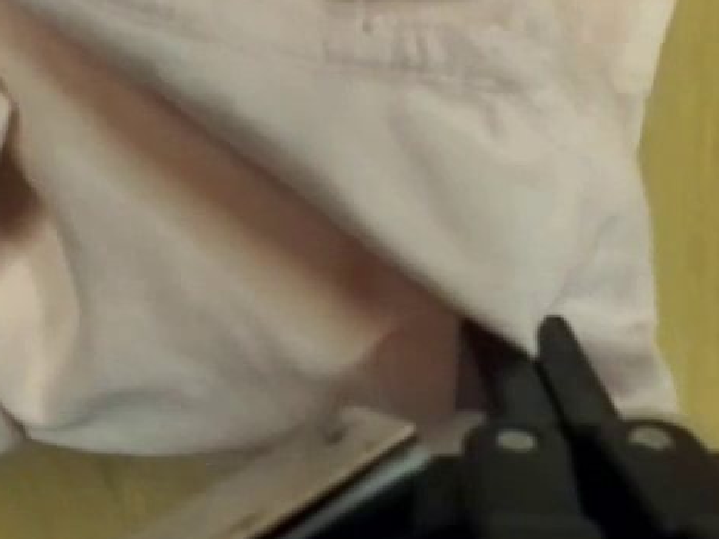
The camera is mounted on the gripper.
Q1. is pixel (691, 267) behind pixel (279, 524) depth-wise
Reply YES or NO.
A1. YES

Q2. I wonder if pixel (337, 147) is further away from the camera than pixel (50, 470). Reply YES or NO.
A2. NO

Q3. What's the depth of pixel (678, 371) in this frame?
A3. Close to 11.0 inches.

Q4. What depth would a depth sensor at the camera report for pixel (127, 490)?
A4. Estimated at 10.3 inches.

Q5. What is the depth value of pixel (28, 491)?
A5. Its depth is about 10.1 inches.

